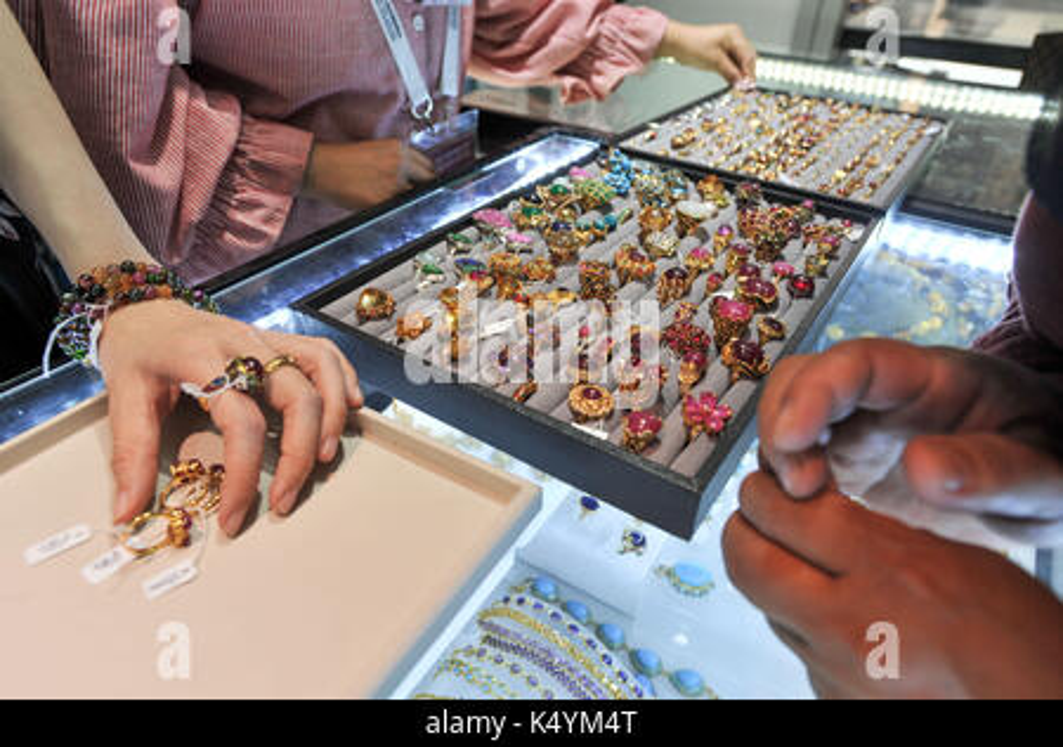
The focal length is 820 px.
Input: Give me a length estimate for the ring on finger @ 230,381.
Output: 3.2 cm
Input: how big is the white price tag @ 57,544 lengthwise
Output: 2.8 cm
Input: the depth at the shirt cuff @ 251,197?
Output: 55.8 cm
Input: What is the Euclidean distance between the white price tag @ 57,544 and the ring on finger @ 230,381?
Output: 8.8 cm
